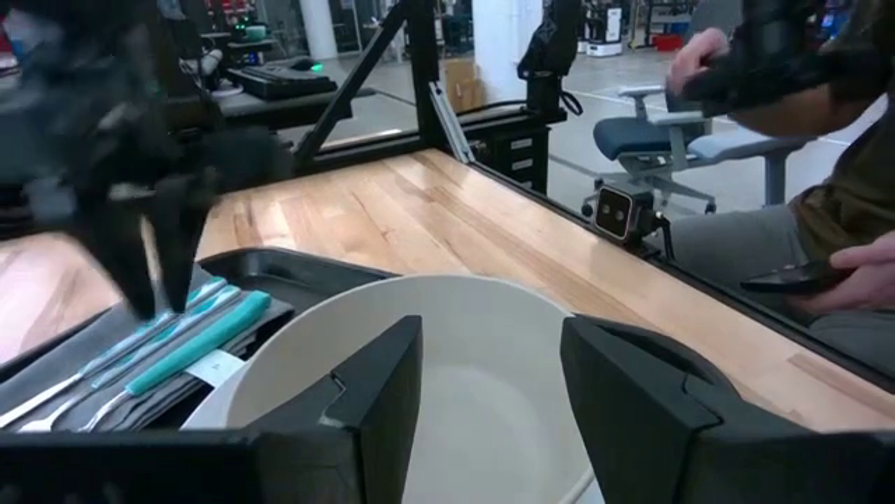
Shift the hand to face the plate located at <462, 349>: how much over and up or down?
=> 0.004 m to the left, 0.107 m down
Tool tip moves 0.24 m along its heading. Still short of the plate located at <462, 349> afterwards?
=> no
